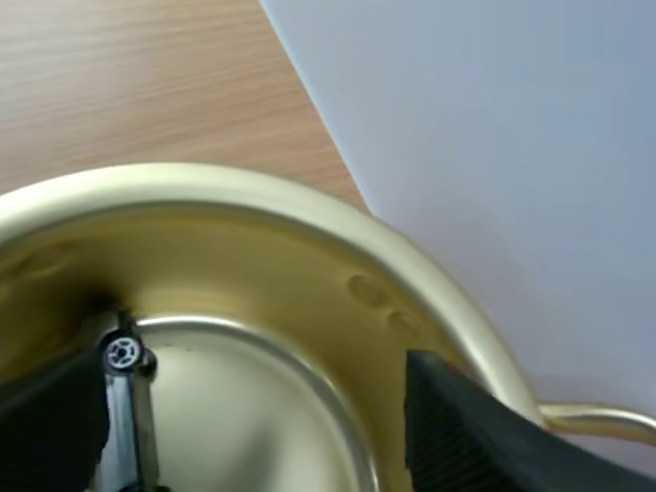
Give me the depth of point x=323, y=137.
0.227 m

Give me the depth of point x=118, y=88.
0.207 m

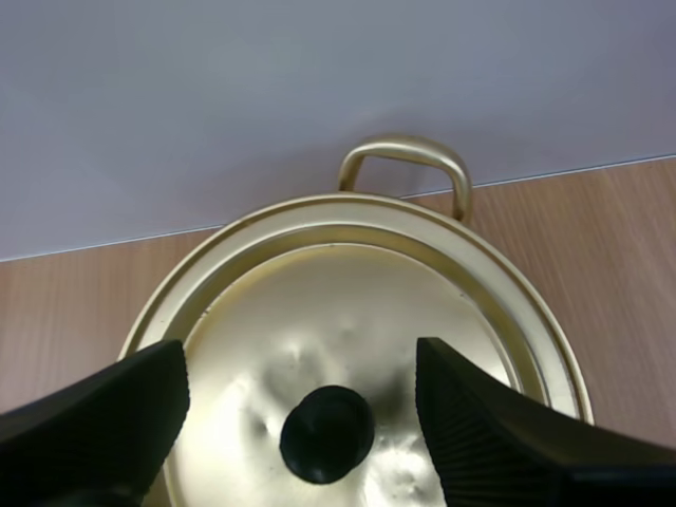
Give me the depth of the lid at x=349, y=297.
0.159 m

Give me the depth of the golden pot at x=528, y=318.
0.144 m

